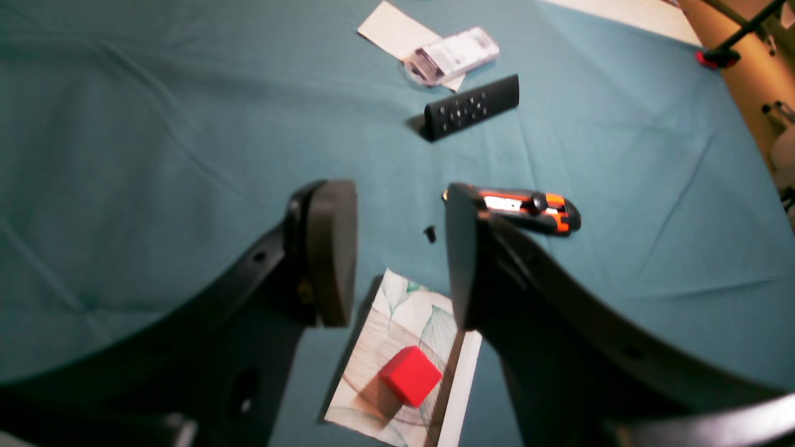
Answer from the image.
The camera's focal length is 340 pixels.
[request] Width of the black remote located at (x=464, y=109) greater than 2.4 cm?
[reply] yes
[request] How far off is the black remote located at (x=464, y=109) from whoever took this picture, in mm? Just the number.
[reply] 382
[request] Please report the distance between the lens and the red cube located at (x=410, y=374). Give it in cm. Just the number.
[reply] 24.2
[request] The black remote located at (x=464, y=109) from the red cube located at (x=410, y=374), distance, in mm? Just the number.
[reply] 282
